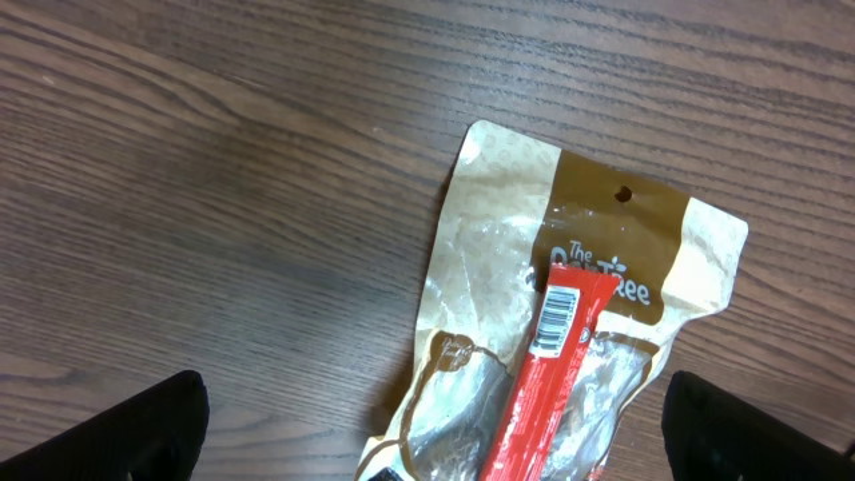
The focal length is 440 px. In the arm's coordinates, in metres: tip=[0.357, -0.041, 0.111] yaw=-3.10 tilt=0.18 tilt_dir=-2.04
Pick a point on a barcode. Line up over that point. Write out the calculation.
Barcode: at (563, 295)
Spot straight below the gripper: (406, 238)
Error right in the image: about 0.067 m
Error up in the image: about -0.018 m
Image right, in the arm's axes = (cos(yaw), sin(yaw)) = (cos(-3.10), sin(-3.10)) = (-0.999, -0.042)
Image up, in the arm's axes = (-sin(yaw), cos(yaw)) = (0.042, -0.999)
Move = error right * image right + error up * image up = 0.067 * (-0.999, -0.042) + (-0.018) * (0.042, -0.999) = (-0.068, 0.015) m
Target = tip + move = (0.357, -0.041) + (-0.068, 0.015) = (0.289, -0.026) m
Distance to move = sqrt((-0.068)^2 + 0.015^2) = 0.070 m
Lined up before moving (within 0.02 m)? 0.070 >= 0.02, so no
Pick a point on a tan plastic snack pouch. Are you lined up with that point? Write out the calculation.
Tan plastic snack pouch: at (541, 207)
Spot straight below the gripper: (406, 238)
Error right in the image: about 0.061 m
Error up in the image: about 0.017 m
Image right, in the arm's axes = (cos(yaw), sin(yaw)) = (cos(-3.10), sin(-3.10)) = (-0.999, -0.042)
Image up, in the arm's axes = (-sin(yaw), cos(yaw)) = (0.042, -0.999)
Move = error right * image right + error up * image up = 0.061 * (-0.999, -0.042) + 0.017 * (0.042, -0.999) = (-0.060, -0.020) m
Target = tip + move = (0.357, -0.041) + (-0.060, -0.020) = (0.297, -0.061) m
Distance to move = sqrt((-0.060)^2 + (-0.020)^2) = 0.063 m
Lined up (within 0.02 m)? 0.063 >= 0.02, so no
